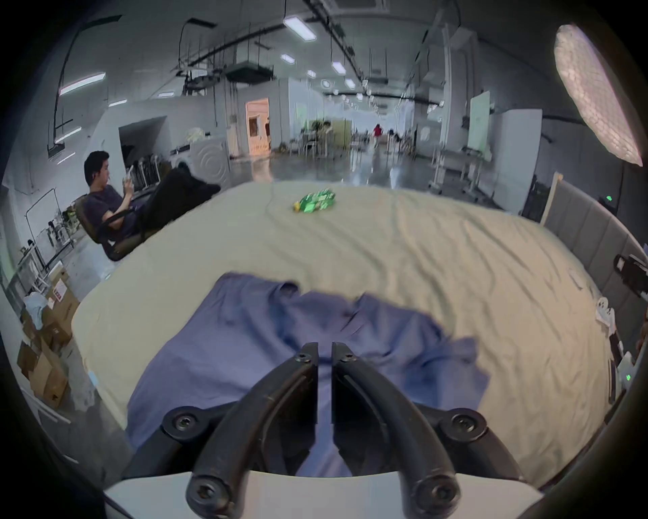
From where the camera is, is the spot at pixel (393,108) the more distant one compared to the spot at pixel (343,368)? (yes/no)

yes

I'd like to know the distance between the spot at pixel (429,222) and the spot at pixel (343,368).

Best guess: 0.64 m.

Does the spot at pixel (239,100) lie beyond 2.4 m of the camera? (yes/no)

yes

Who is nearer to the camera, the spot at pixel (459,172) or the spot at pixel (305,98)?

The spot at pixel (459,172).

